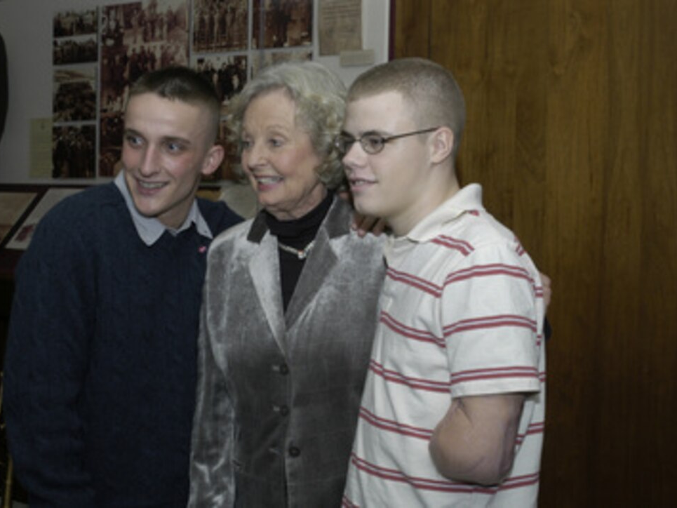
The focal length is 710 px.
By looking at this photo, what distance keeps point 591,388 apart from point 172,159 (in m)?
1.73

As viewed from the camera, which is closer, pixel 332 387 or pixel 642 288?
pixel 332 387

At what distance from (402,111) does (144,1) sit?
9.34 feet

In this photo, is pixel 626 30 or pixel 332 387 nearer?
pixel 332 387

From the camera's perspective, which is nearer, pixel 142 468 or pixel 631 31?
pixel 142 468

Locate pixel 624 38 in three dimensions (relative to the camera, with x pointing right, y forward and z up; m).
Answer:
(1.00, 2.51, 0.75)

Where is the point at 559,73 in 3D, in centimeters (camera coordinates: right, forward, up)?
(81, 263, 66)

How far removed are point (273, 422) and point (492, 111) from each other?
5.46 ft

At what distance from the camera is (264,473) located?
5.35ft

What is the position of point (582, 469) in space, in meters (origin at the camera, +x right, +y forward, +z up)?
(0.88, 2.59, -0.78)

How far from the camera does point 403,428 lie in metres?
1.23

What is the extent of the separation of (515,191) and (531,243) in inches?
8.3

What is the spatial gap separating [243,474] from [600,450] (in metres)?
1.48

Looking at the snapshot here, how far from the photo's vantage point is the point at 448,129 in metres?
1.35

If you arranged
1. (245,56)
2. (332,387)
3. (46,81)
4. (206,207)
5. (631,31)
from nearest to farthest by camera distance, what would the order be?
(332,387) < (206,207) < (631,31) < (245,56) < (46,81)

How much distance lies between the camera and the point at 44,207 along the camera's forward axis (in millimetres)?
3907

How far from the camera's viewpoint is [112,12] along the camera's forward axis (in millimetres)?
3816

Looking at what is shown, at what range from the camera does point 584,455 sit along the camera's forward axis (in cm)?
259

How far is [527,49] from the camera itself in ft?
8.80

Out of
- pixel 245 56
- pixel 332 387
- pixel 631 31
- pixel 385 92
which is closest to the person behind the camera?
pixel 385 92

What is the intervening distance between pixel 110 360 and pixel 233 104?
67 centimetres

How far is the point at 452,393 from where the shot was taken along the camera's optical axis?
111 cm

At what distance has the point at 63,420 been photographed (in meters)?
1.50
